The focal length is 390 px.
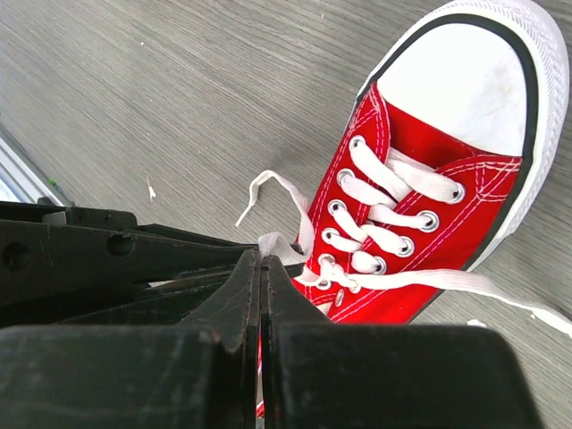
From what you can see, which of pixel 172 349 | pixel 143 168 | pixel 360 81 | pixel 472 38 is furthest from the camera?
pixel 143 168

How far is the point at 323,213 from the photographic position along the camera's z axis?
0.643ft

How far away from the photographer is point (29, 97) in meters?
0.442

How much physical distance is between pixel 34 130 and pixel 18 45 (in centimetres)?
9.7

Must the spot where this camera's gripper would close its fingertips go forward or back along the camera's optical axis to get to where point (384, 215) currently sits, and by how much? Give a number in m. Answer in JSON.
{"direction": "forward", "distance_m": 0.031}

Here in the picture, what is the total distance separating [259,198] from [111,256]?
16.6 centimetres

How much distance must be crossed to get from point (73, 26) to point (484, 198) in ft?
1.274

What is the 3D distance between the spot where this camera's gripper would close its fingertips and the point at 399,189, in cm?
7.1

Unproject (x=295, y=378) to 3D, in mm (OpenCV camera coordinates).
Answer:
(1, 13, 32)

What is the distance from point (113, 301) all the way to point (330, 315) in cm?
11.2

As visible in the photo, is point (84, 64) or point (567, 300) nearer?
point (567, 300)

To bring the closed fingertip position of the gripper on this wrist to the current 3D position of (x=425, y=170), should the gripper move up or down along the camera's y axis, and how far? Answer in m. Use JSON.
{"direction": "up", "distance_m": 0.036}

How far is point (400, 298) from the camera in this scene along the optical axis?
7.34 inches

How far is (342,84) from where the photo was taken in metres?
0.224

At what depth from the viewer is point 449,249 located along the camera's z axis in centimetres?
17.4

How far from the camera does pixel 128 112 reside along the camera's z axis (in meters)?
0.343

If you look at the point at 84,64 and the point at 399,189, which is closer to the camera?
the point at 399,189

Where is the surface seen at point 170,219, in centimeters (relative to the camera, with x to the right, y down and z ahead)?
(-10.6, 0.4, 34.7)

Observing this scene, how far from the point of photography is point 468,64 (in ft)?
0.484

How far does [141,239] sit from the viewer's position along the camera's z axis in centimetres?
13.0

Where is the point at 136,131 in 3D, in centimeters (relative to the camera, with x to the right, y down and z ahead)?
(-13.6, -7.5, 34.3)

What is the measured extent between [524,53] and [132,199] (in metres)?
0.334

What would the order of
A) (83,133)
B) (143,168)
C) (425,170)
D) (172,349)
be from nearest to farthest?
(172,349)
(425,170)
(143,168)
(83,133)

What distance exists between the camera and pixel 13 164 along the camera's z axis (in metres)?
0.505

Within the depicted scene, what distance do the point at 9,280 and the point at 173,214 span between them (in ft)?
0.809

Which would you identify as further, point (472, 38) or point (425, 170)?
point (425, 170)

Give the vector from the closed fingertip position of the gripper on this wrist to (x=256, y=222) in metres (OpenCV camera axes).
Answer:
(-0.012, -0.011, 0.139)
